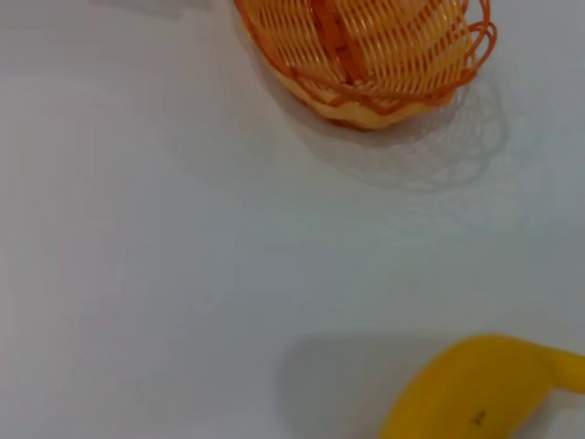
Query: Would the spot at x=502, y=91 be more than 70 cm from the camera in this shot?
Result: Nope.
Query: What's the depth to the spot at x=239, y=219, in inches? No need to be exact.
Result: Somewhere near 10 in.
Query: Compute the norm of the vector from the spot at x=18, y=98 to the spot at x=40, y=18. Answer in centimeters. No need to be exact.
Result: My estimate is 6 cm.
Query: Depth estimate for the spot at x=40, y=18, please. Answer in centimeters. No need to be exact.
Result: About 30 cm from the camera.
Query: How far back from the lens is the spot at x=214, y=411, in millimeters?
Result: Around 200 mm.
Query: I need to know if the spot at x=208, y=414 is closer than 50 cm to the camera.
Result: Yep.
